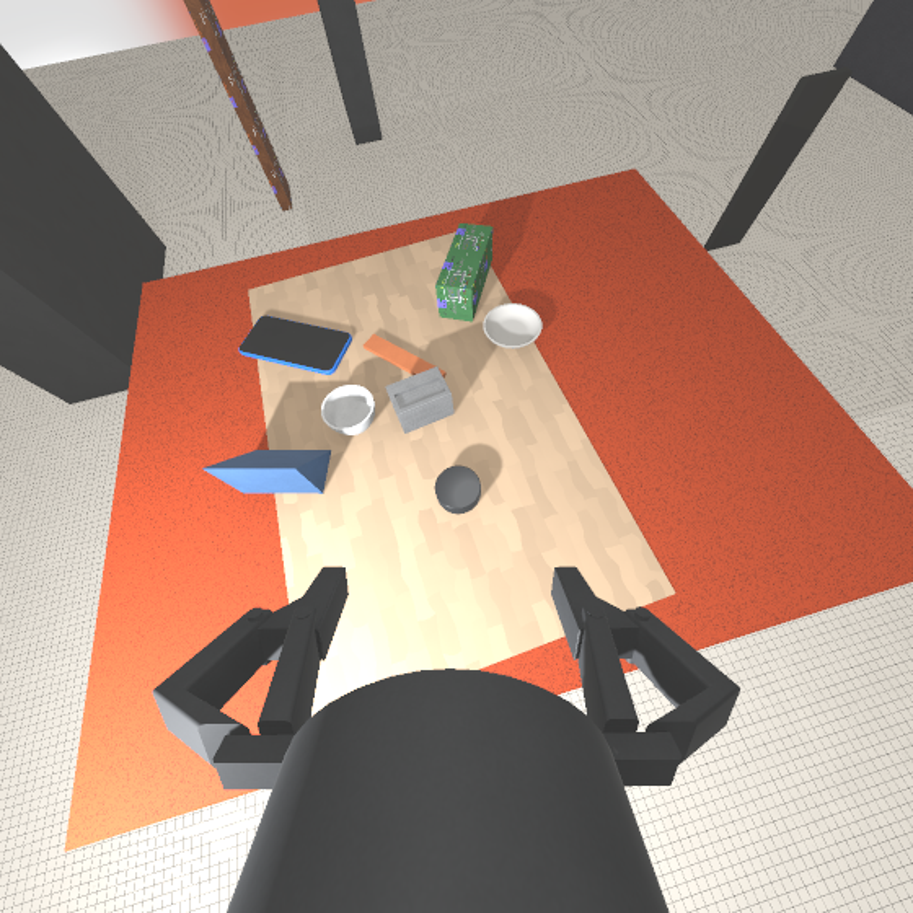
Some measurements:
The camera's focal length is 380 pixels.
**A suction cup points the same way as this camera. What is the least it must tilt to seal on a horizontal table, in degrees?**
25

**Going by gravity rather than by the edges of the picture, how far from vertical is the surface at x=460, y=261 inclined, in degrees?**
90

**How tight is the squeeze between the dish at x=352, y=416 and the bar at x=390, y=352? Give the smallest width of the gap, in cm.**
6.6

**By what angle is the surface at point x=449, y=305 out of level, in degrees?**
90

